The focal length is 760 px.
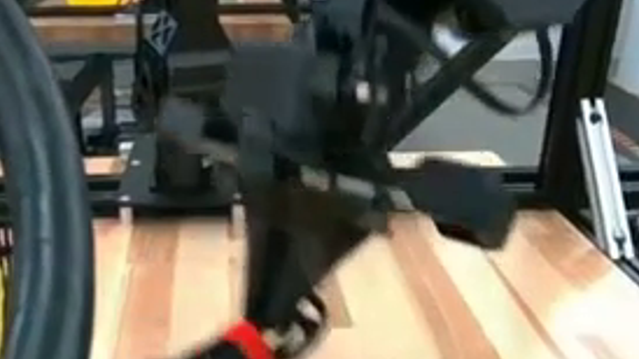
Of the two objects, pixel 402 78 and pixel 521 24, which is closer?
pixel 521 24

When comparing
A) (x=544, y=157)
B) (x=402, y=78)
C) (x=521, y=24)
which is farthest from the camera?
(x=544, y=157)

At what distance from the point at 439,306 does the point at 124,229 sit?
296 millimetres

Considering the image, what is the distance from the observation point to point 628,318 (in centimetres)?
58.2

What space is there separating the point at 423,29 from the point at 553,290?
0.342 meters

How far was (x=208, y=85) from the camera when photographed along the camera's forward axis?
65.7 cm

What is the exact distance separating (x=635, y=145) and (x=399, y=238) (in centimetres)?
321.8

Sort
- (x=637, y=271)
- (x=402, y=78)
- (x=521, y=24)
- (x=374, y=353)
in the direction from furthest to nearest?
1. (x=637, y=271)
2. (x=374, y=353)
3. (x=402, y=78)
4. (x=521, y=24)

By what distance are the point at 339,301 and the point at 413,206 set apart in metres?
0.241

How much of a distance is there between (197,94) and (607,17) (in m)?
0.367

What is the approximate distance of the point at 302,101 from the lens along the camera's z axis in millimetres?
331

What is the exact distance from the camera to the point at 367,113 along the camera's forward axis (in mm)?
344

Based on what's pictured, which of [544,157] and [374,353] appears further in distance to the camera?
[544,157]

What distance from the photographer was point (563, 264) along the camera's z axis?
26.29 inches

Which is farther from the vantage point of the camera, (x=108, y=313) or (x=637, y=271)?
(x=637, y=271)

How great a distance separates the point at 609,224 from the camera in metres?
0.705

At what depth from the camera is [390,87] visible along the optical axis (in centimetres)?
35.3

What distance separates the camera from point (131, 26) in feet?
6.581

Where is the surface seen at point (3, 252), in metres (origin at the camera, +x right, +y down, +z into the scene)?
(-0.253, 0.057, 0.577)

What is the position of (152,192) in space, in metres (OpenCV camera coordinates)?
(-0.163, 0.012, 0.727)

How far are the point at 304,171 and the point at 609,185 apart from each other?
1.499ft

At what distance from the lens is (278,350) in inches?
14.53

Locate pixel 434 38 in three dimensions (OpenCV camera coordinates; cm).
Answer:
(4.9, -6.0, 35.3)
